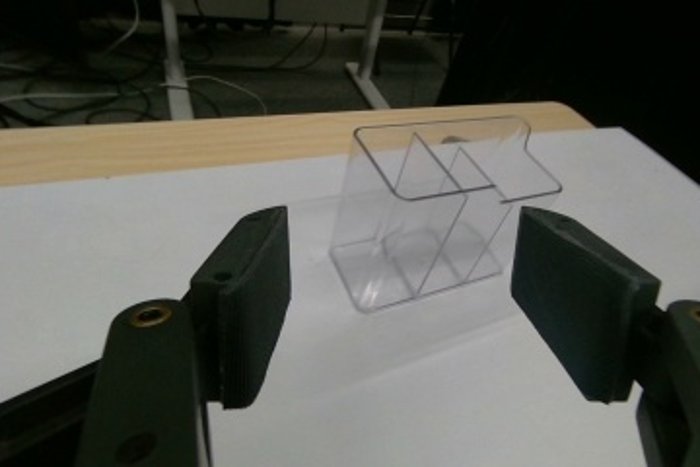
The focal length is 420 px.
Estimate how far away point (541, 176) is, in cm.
27.7
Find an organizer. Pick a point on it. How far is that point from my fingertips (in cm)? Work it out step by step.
Where the fingertips would meet: at (411, 241), depth ≈ 11.2 cm
Organizer: at (444, 178), depth ≈ 25.9 cm
Forward = object depth - fingertip depth = 25.9 - 11.2 = 14.7 cm
Right of the fingertips ≈ 3.3 cm
Down from the fingertips ≈ -3.6 cm
Distance = sqrt(forward^2 + right^2 + down^2) = sqrt(14.7^2 + 3.3^2 + (-3.6)^2) = 15.5 cm
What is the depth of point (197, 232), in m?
0.292
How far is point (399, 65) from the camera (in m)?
2.003
